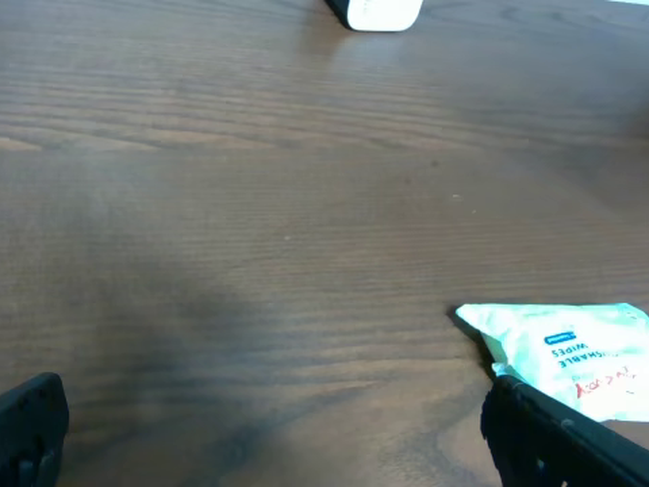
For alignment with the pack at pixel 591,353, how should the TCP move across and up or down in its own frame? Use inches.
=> 6.6 to the right / 3.1 down
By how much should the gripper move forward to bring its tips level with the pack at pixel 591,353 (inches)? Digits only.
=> 4.2
